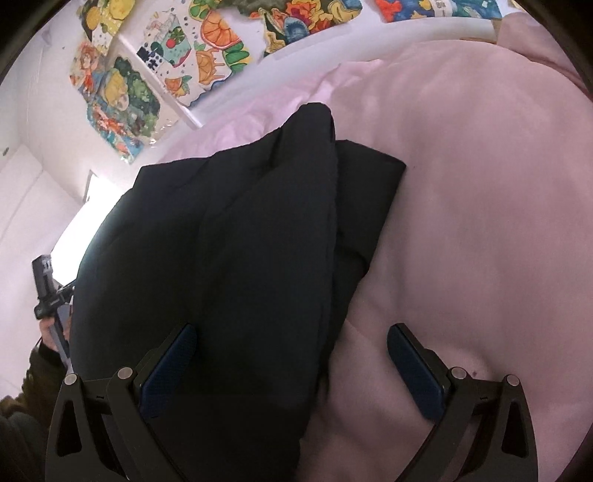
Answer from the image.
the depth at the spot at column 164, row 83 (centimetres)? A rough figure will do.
around 41 centimeters
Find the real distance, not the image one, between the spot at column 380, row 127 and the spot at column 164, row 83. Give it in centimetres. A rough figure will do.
around 62 centimeters
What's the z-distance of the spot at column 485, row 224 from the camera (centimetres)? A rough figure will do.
around 7 centimeters
